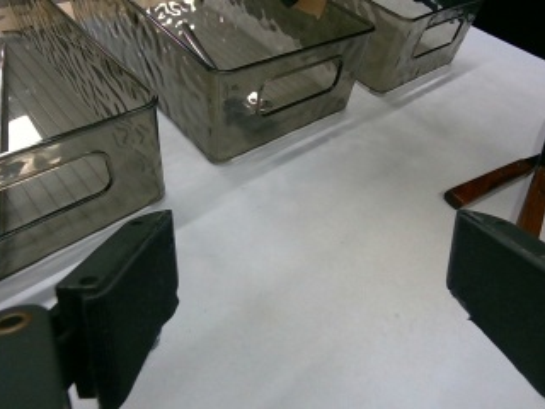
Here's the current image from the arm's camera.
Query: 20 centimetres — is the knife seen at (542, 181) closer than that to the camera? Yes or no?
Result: No.
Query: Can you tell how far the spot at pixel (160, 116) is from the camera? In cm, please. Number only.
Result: 30.3
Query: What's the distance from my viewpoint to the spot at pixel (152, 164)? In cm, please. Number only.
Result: 22.0
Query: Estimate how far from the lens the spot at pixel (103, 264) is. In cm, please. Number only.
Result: 7.2
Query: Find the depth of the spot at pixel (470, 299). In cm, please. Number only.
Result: 8.9
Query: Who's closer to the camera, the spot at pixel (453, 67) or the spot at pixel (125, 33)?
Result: spot at pixel (125, 33)
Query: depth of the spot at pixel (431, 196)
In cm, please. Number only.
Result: 28.2
